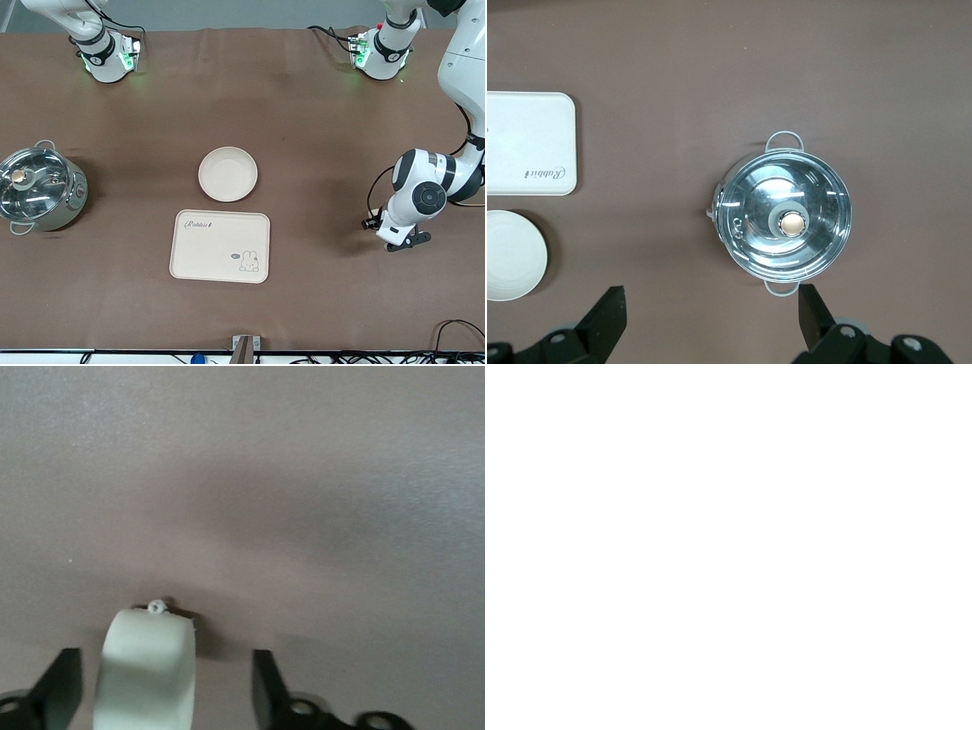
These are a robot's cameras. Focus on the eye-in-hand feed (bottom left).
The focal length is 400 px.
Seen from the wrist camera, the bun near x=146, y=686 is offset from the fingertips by 0.2 in to the left.
